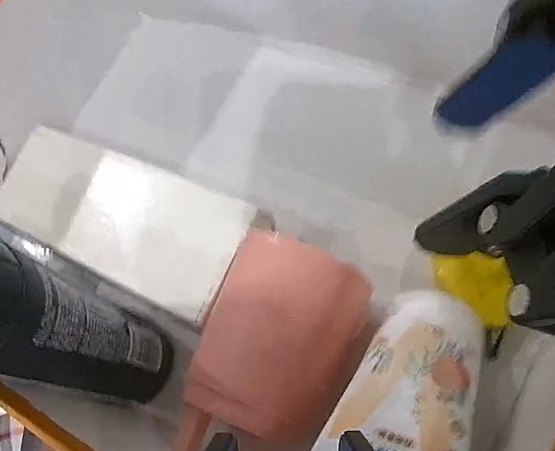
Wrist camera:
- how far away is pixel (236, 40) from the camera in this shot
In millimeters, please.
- 309 millimeters
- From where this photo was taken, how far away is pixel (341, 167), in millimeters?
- 263 millimeters
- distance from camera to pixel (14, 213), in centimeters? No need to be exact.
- 26 centimeters
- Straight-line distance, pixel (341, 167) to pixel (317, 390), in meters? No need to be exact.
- 0.11 meters
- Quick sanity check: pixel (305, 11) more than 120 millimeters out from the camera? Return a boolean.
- True
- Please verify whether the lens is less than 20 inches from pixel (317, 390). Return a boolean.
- True
